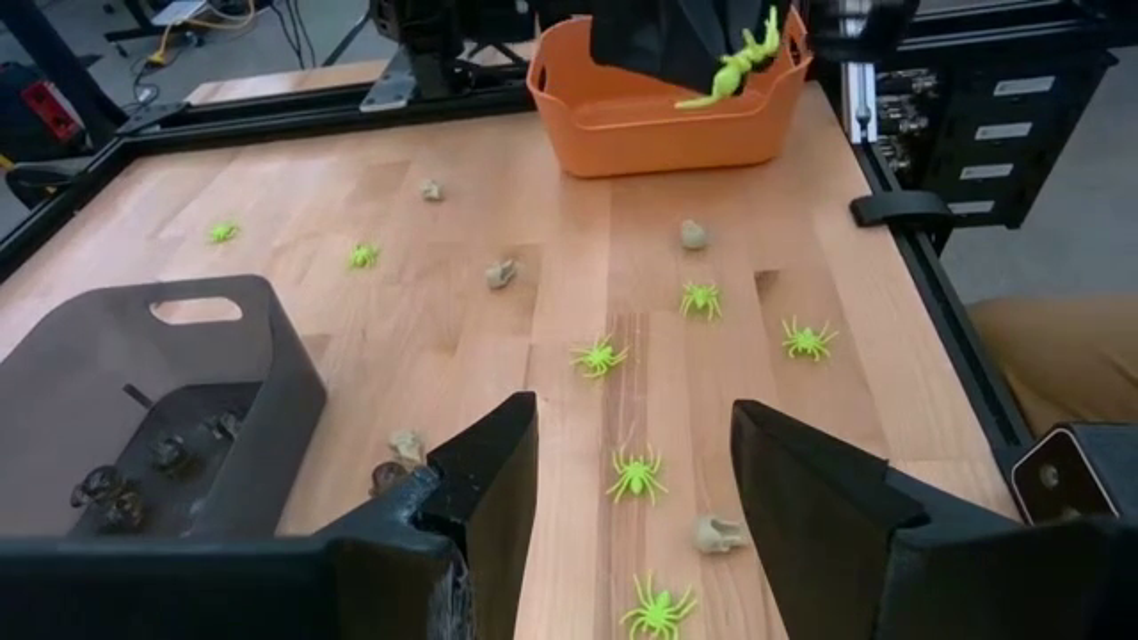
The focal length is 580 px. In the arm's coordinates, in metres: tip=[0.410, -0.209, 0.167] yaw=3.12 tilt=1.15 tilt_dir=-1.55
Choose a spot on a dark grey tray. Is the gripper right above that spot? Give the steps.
Dark grey tray: pixel (153, 464)
Where the gripper would land: below the image
Gap right in the image ≈ -0.267 m
Gap up in the image ≈ 0.112 m
Image right, in the arm's axes = (cos(yaw), sin(yaw)) = (cos(3.12), sin(3.12)) = (-1.000, 0.022)
Image up, in the arm's axes = (-sin(yaw), cos(yaw)) = (-0.022, -1.000)
Move = gap right × image right + gap up × image up = -0.267 × (-1.000, 0.022) + 0.112 × (-0.022, -1.000) = (0.265, -0.118) m
Target = tip + move = (0.410, -0.209) + (0.265, -0.118) = (0.675, -0.327) m
Distance to move = √(0.265² + (-0.118)²) = 0.290 m
Lined up (within 0.02 m)? 0.290 ≥ 0.02, so no
